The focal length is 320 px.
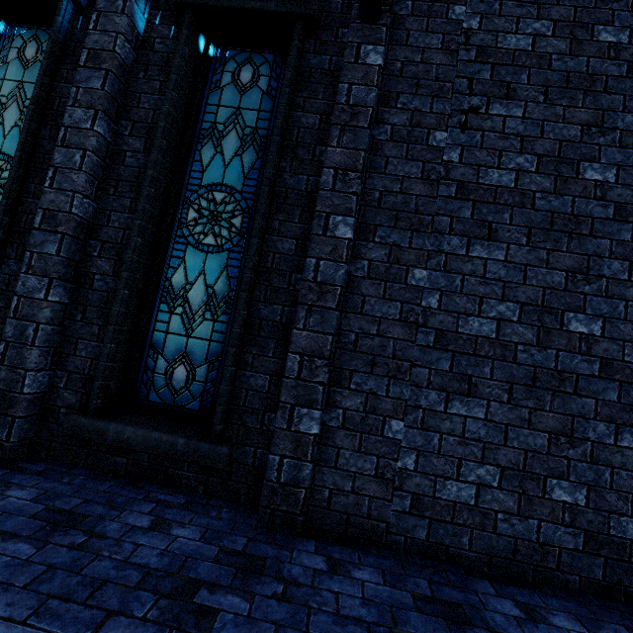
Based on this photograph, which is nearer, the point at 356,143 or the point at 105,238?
the point at 356,143

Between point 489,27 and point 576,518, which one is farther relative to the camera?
point 489,27

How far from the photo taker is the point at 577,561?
9.20ft

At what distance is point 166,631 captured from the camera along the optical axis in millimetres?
1755

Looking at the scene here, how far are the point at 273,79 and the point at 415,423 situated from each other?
4.40 m

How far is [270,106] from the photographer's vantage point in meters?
3.97

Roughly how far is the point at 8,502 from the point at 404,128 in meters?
4.99

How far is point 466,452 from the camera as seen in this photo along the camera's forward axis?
2961mm

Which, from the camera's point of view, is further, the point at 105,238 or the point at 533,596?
the point at 105,238

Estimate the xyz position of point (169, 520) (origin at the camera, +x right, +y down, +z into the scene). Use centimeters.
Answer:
(-127, 177, 274)

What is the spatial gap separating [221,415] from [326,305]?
5.12ft

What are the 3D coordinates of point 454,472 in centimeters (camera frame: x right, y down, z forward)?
(129, 145, 295)

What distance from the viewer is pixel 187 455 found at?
3.14 metres

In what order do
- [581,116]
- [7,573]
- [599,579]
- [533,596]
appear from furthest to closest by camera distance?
[581,116] > [599,579] > [533,596] > [7,573]

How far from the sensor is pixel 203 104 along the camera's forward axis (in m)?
4.03

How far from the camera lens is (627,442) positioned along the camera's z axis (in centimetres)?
289

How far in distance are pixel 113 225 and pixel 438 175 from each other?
3660mm

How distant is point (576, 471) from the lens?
2.88 metres

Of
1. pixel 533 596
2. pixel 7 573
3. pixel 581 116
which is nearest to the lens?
pixel 7 573

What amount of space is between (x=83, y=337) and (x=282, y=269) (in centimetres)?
235

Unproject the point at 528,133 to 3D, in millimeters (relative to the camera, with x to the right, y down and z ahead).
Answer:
(2192, -1895, 3270)

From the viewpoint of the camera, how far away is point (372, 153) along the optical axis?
3.35 metres

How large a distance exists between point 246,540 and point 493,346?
282cm
